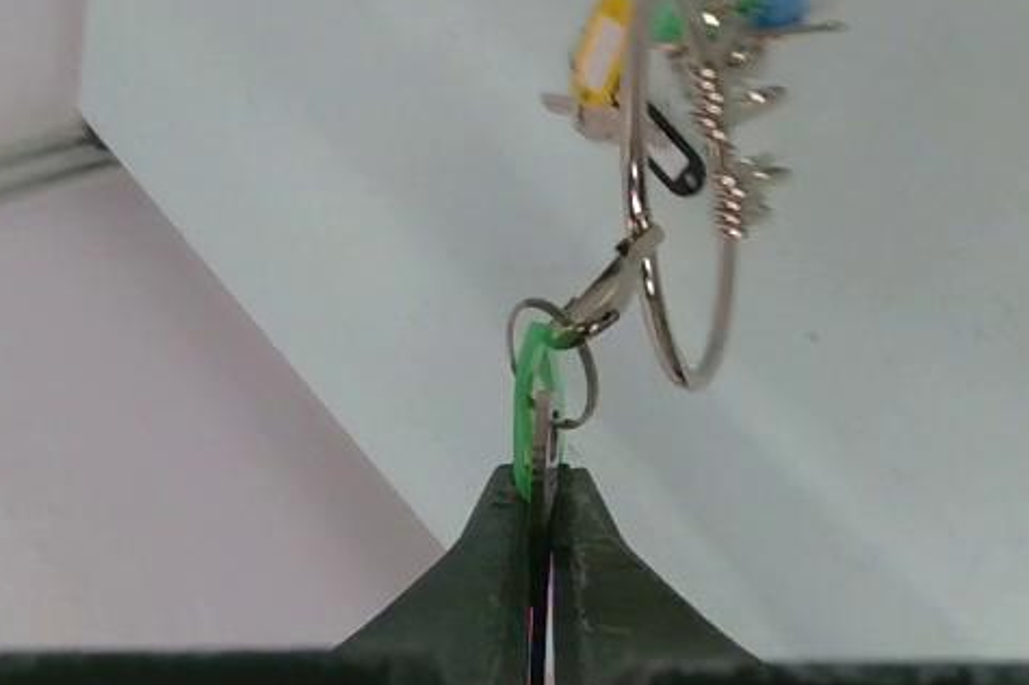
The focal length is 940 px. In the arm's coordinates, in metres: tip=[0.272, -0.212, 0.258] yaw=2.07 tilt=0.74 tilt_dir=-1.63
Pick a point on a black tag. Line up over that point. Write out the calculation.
Black tag: at (674, 159)
Where the gripper would land: (994, 146)
Error right in the picture ≈ -0.125 m
Error up in the picture ≈ -0.026 m
Picture right, in the arm's axes = (cos(yaw), sin(yaw)) = (cos(2.07), sin(2.07)) = (-0.479, 0.878)
Picture up, in the arm's axes = (-sin(yaw), cos(yaw)) = (-0.878, -0.479)
Move = error right × picture right + error up × picture up = -0.125 × (-0.479, 0.878) + (-0.026) × (-0.878, -0.479) = (0.083, -0.097) m
Target = tip + move = (0.272, -0.212) + (0.083, -0.097) = (0.355, -0.309) m
Distance to move = √(0.083² + (-0.097)²) = 0.128 m
Lined up before moving (within 0.02 m)? 0.128 ≥ 0.02, so no
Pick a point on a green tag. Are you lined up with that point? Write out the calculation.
Green tag: at (533, 376)
Where the gripper would land: (994, 146)
Error right in the picture ≈ 0.009 m (as if seen from straight overhead; perspective puts the point's pixel left of the landing spot)
Error up in the picture ≈ 0.028 m (as if seen from straight overhead; perspective puts the point's pixel below the landing spot)
Picture right, in the arm's axes = (cos(yaw), sin(yaw)) = (cos(2.07), sin(2.07)) = (-0.479, 0.878)
Picture up, in the arm's axes = (-sin(yaw), cos(yaw)) = (-0.878, -0.479)
Move = error right × picture right + error up × picture up = 0.009 × (-0.479, 0.878) + 0.028 × (-0.878, -0.479) = (-0.029, -0.006) m
Target = tip + move = (0.272, -0.212) + (-0.029, -0.006) = (0.243, -0.218) m
Distance to move = √((-0.029)² + (-0.006)²) = 0.030 m
Lined up (within 0.02 m)? 0.030 ≥ 0.02, so no
